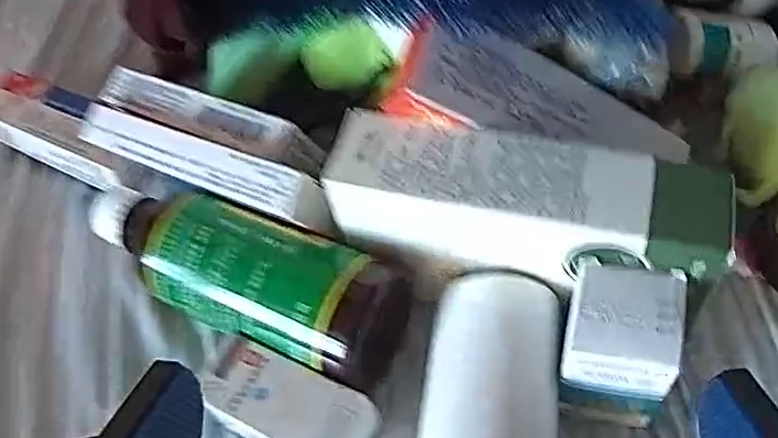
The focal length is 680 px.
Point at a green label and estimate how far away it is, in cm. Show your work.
Position in the image: (272, 283)
Edge pixels: (230, 330), (274, 222)
Size in pixels = √((274 - 230)² + (330 - 222)²) = 117 px
Actual size ≈ 4.7 cm
Depth = focal length · actual size / size in pixels = 680 · 4.7 / 117 = 27.3 cm
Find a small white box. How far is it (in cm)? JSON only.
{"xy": [272, 402], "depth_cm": 24.2}
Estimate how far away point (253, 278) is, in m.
0.252
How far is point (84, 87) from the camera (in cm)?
40.2
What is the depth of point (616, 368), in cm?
21.1
